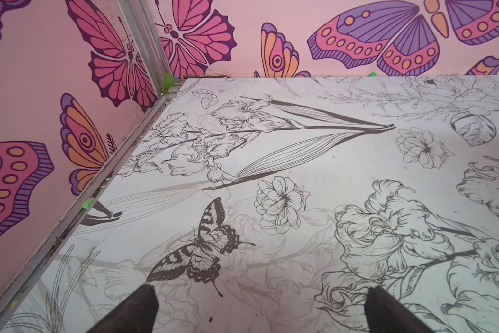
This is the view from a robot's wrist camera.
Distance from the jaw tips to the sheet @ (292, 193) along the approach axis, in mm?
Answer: 127 mm
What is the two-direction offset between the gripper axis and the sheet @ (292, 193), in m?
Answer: 0.031 m to the right / 0.027 m down
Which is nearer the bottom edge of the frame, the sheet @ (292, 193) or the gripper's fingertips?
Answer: the gripper's fingertips
